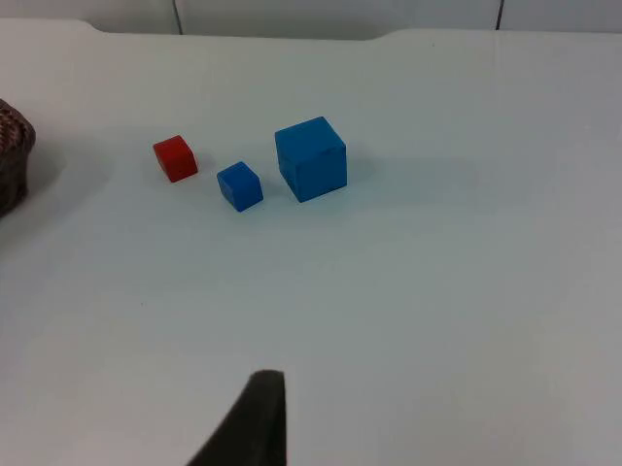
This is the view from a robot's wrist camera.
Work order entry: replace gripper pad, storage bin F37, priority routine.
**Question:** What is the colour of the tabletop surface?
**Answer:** The tabletop surface is white.

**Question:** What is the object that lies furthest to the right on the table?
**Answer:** A large blue cube

**Question:** Report the depth value at the largest blue block at (311, 158). [cm] Number only.
**Answer:** 51.3

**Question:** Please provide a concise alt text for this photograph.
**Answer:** Three coloured cubes rest on a plain white surface, with a dark gripper part visible at the bottom edge.

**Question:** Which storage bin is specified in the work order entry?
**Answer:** Bin F37

